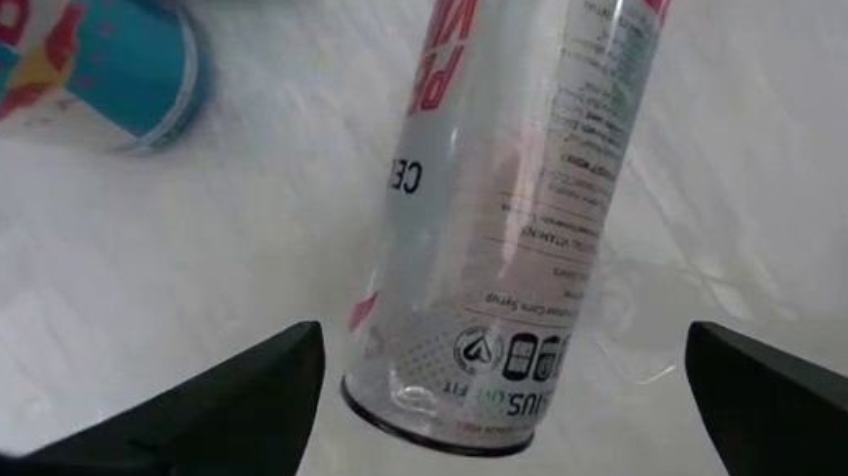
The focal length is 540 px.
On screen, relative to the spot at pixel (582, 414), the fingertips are higher.
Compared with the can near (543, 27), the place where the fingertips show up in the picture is lower.
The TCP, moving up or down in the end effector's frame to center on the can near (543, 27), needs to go 2.4 inches up.
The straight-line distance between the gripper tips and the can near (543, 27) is 2.6 inches.
